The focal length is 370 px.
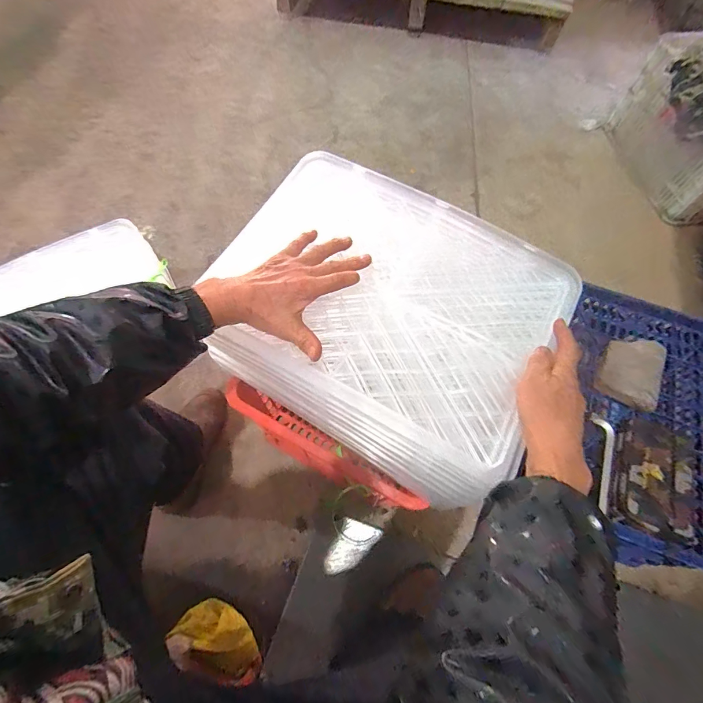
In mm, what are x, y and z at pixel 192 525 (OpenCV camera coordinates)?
(-302, 331, 713)

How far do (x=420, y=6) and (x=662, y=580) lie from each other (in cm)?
190.0

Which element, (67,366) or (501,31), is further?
(501,31)

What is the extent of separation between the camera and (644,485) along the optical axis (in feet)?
1.90

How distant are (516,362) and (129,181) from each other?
1198 mm

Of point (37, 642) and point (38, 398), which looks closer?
point (37, 642)

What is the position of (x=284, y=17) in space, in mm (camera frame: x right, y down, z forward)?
(-264, -1321, 1481)

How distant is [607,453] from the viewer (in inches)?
24.14

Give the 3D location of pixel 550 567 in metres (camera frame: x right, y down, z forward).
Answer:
(0.133, 0.145, 0.252)

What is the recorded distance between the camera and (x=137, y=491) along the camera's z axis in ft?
1.26

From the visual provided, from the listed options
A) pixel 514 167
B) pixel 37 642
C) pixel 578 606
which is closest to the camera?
pixel 37 642

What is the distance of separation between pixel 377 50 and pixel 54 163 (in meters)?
1.22

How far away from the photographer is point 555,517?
10.92 inches

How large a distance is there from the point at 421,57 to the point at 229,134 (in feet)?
2.67

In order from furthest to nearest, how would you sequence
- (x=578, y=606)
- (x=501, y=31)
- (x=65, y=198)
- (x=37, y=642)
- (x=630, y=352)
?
1. (x=501, y=31)
2. (x=65, y=198)
3. (x=630, y=352)
4. (x=578, y=606)
5. (x=37, y=642)

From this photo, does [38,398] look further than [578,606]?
Yes

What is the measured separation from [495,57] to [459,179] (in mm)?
670

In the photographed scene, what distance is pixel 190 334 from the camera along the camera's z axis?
0.37 m

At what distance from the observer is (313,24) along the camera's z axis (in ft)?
4.95

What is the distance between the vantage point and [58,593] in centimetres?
17.9

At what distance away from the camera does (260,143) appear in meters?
1.20

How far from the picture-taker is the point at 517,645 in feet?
0.71

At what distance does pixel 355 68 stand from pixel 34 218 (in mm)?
1205
